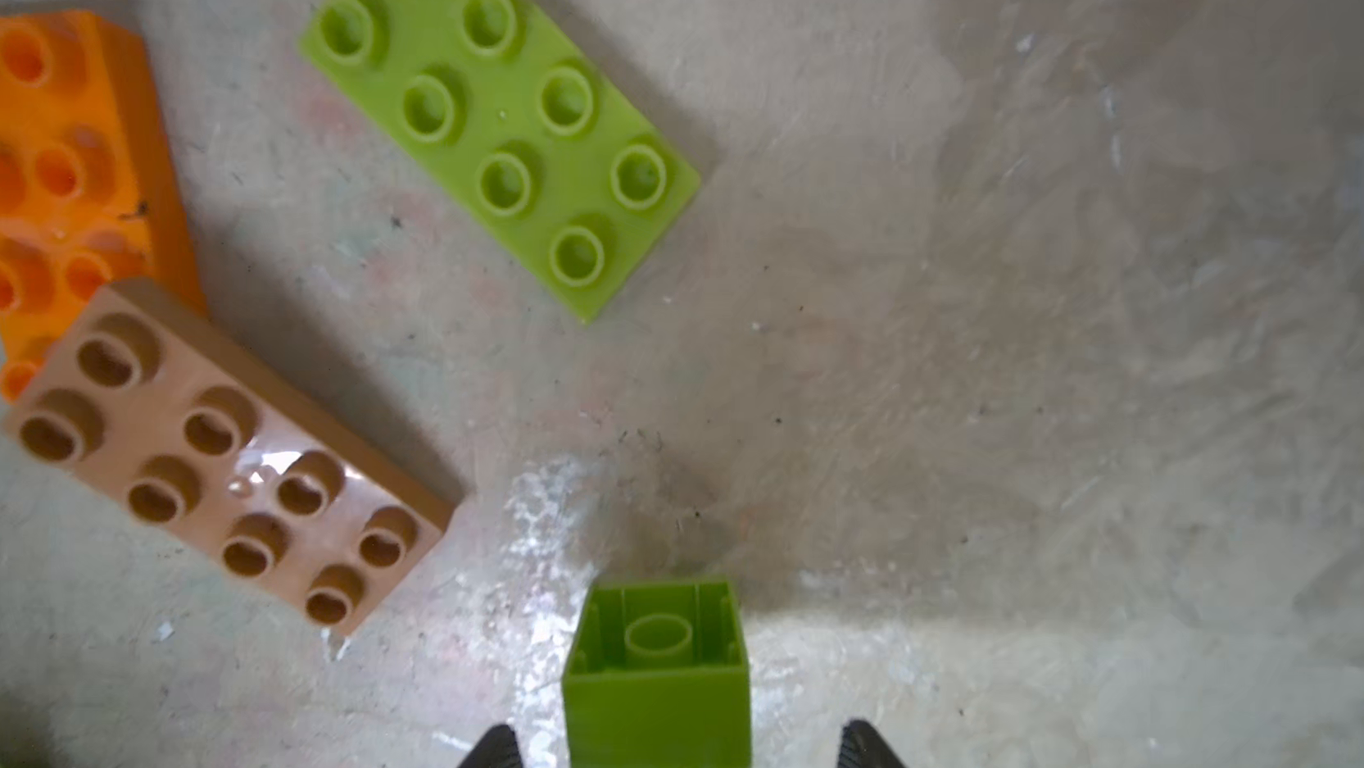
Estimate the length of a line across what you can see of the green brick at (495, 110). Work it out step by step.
Physical span ≈ 3.1 cm
Edge pixels: (433, 176), (566, 37)
Span in pixels = √((566 − 433)² + (176 − 37)²) = 192 px
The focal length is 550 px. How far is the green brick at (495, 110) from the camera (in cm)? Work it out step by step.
Depth = focal length × physical span / span in pixels = 550 × 3.1 / 192 = 8.9 cm
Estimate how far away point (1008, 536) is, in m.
0.12
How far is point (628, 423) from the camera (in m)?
0.11
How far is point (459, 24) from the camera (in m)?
0.09
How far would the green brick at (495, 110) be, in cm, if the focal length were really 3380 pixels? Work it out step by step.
Depth = focal length × physical span / span in pixels = 3380 × 3.1 / 192 = 54.6 cm
